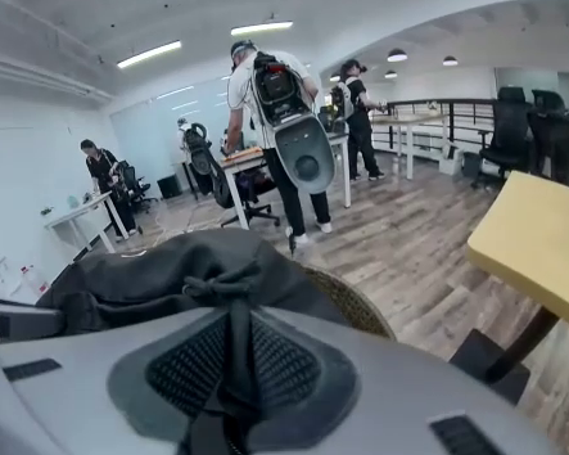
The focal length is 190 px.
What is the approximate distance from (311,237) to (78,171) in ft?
13.001

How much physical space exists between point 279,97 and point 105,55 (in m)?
4.509

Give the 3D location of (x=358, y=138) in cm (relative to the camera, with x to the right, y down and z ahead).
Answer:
(103.0, -116.1, 242.4)

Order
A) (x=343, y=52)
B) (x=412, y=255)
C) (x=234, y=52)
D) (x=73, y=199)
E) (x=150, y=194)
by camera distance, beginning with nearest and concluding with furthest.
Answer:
(x=234, y=52) → (x=412, y=255) → (x=73, y=199) → (x=343, y=52) → (x=150, y=194)

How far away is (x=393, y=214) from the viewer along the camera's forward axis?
1867mm

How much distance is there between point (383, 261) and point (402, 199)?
1.084m

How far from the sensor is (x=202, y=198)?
3.429 m

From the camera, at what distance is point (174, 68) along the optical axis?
3122 millimetres

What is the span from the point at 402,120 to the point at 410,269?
6.377 ft

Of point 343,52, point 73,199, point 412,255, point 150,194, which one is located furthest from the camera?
point 150,194

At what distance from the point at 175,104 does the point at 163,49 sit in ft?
4.798

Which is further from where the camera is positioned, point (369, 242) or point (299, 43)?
point (299, 43)

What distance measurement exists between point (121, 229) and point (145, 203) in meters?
1.954

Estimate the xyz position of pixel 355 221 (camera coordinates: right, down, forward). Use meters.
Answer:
(0.682, -0.050, 1.871)

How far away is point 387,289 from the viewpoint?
1.155m

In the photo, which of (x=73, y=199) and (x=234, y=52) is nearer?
(x=234, y=52)

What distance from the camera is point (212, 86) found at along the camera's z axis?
368.1 centimetres

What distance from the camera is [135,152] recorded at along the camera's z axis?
3.566m

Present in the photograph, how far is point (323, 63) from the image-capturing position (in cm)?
410.2

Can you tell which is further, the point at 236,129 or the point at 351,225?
the point at 351,225

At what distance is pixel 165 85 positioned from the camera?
322.2 cm

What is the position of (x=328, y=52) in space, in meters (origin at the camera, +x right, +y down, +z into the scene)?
(1.279, -4.196, 3.718)

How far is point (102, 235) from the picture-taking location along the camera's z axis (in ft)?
5.874
